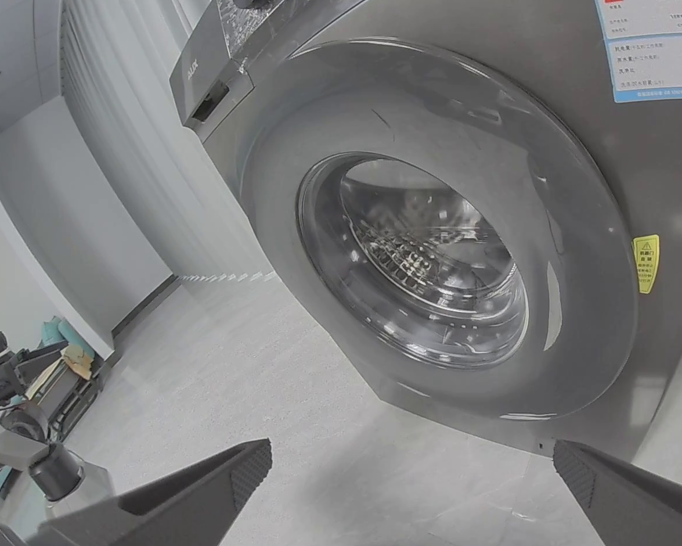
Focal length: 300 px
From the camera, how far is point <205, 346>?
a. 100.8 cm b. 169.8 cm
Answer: b. 169.8 cm
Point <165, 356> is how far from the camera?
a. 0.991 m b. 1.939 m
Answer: b. 1.939 m
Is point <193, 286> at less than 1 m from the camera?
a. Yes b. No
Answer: b. No
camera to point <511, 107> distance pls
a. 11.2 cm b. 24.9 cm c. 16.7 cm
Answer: c. 16.7 cm
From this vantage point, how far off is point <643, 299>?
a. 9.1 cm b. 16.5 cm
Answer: b. 16.5 cm
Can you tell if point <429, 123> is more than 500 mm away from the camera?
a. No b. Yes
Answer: a. No
